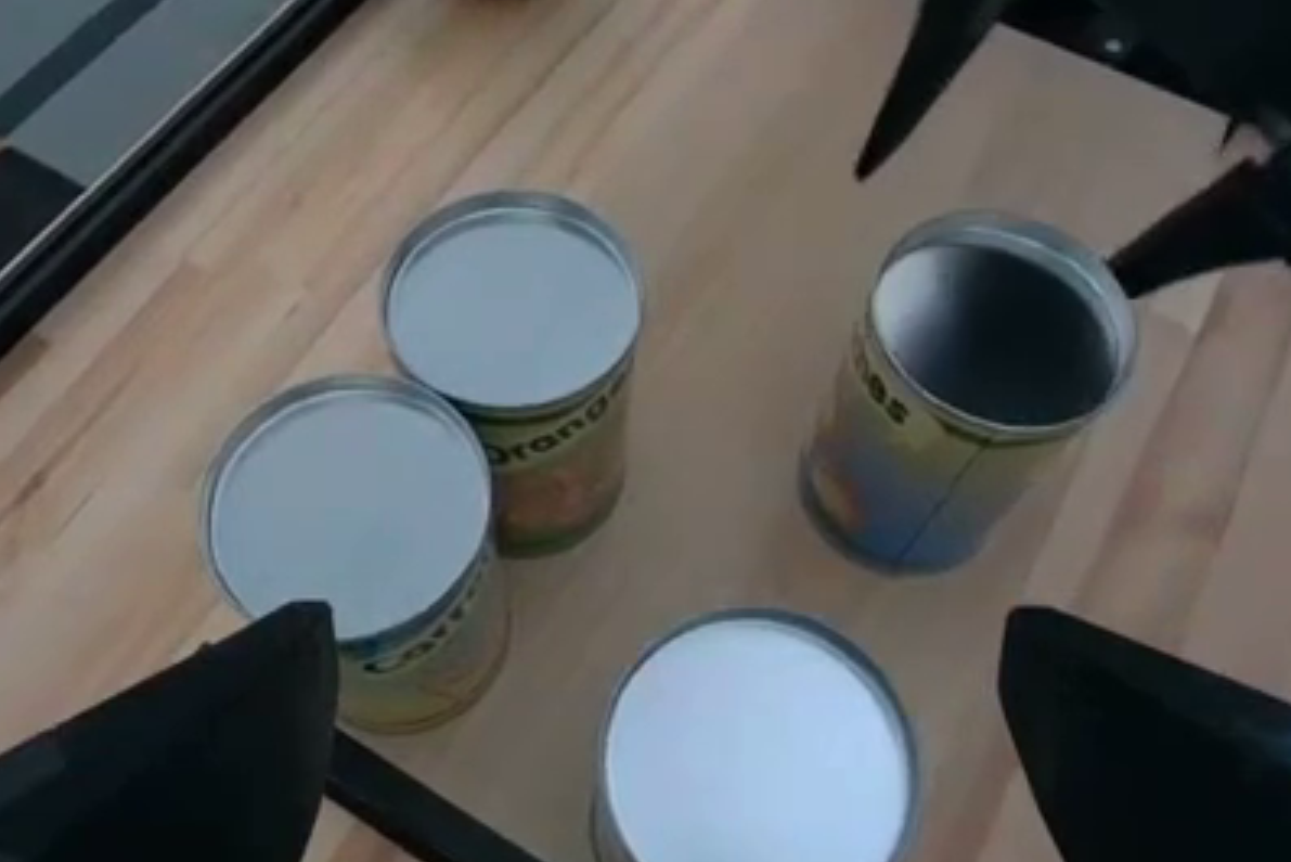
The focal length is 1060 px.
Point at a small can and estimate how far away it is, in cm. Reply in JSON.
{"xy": [508, 284], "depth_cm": 27.6}
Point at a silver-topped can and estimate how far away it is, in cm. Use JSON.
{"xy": [986, 369], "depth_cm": 27.1}
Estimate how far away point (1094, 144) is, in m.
0.42
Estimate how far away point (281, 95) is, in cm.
61.9
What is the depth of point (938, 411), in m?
0.27
